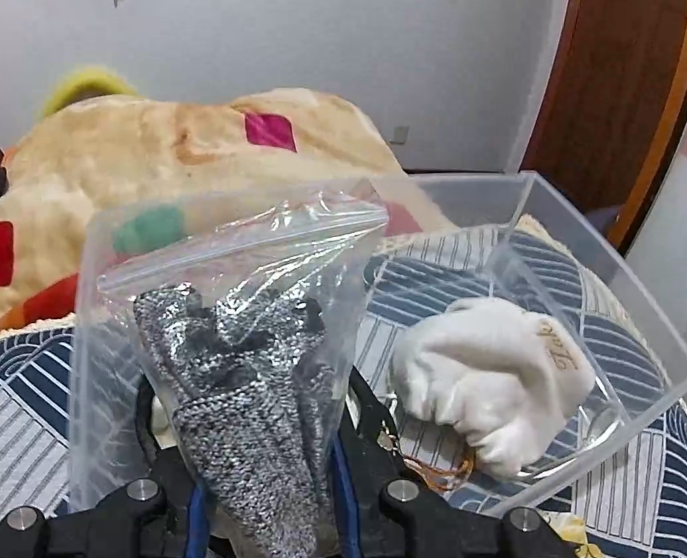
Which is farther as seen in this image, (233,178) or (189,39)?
(189,39)

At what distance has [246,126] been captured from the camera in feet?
1.967

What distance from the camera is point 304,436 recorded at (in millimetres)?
83

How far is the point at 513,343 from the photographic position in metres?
0.161

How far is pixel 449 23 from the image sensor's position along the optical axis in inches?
57.73

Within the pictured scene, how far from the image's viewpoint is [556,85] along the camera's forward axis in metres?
1.781

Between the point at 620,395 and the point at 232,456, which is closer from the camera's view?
the point at 232,456

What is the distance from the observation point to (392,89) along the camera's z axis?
62.28 inches

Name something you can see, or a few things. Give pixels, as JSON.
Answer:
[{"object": "clear plastic bin", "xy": [628, 307]}]

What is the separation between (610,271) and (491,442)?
4.54 inches

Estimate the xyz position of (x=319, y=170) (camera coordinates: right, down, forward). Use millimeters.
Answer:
(-31, -158, 582)

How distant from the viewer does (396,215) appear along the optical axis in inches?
8.88

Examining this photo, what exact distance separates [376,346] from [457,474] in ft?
0.257

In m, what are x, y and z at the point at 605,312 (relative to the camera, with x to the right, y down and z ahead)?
(0.187, 0.019, 0.245)

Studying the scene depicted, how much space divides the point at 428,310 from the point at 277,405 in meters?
0.166

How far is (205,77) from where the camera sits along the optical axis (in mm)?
1214

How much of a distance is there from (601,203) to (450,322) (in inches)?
78.86

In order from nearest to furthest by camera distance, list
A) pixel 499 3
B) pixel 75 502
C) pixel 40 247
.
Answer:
1. pixel 75 502
2. pixel 40 247
3. pixel 499 3
